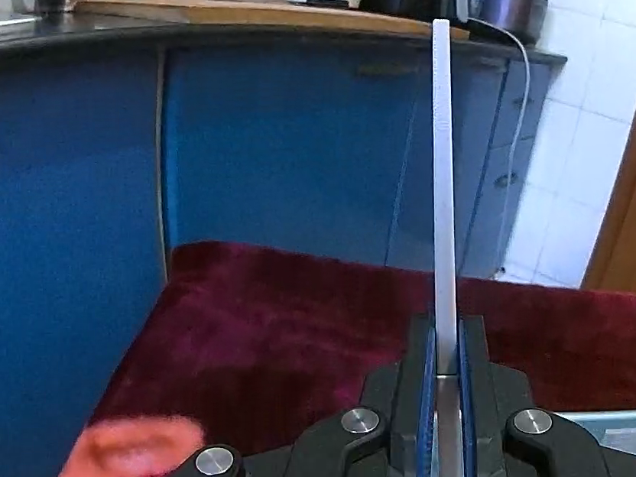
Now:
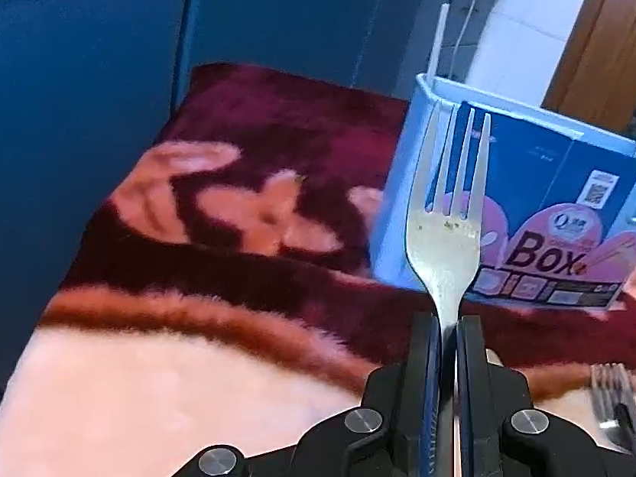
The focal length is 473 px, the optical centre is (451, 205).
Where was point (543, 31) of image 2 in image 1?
[605, 114]
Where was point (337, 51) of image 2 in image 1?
[371, 180]
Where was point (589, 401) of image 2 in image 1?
out of view
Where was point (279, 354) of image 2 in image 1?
out of view
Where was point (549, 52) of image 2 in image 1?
[613, 137]
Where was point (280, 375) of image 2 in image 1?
out of view
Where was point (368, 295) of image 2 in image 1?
out of view
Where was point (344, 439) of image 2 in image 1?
on the gripper
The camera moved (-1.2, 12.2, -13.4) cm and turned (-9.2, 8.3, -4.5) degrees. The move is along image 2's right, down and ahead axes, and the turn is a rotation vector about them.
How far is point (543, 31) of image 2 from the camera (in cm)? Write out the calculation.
In image 1: (605, 114)
Lens distortion: too large to triangulate
Depth ≈ 153.8 cm
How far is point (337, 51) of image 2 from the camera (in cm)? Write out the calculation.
In image 1: (371, 180)
Lens distortion: too large to triangulate
Depth ≈ 87.7 cm
